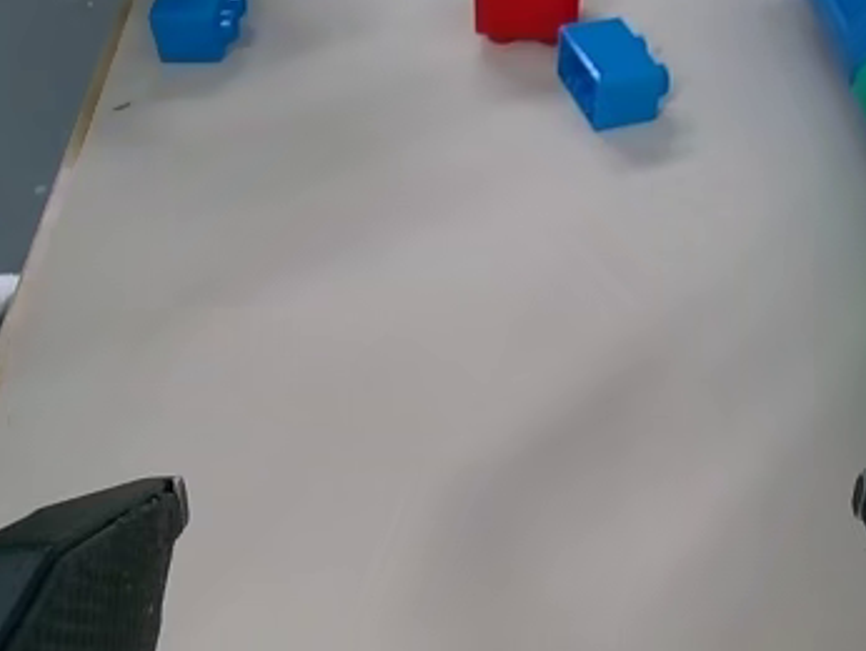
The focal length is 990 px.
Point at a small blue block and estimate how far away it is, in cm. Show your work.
Position in the image: (611, 76)
Opposite edges: (560, 82), (656, 62)
Size in the image = √((656 - 560)² + (82 - 62)²) = 98 px
Physical size ≈ 2.9 cm
Depth = focal length · physical size / size in the image = 990 · 2.9 / 98 = 29.3 cm
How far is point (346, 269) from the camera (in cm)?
24.7
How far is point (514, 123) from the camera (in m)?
0.283
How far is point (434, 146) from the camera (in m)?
0.277
